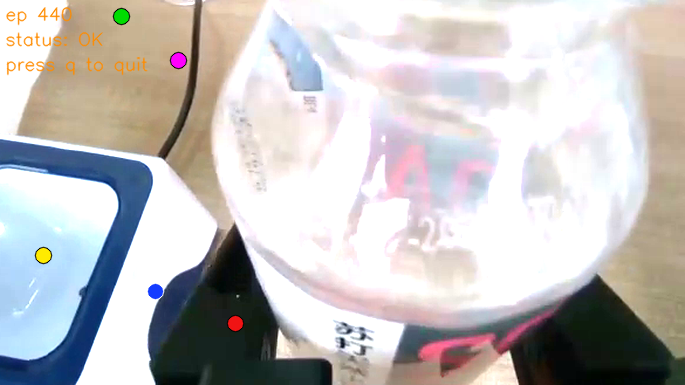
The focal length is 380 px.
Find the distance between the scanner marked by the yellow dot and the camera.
15.7 cm
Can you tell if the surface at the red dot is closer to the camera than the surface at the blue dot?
Yes
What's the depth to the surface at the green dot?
32.1 cm
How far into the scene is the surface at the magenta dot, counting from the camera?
29.9 cm
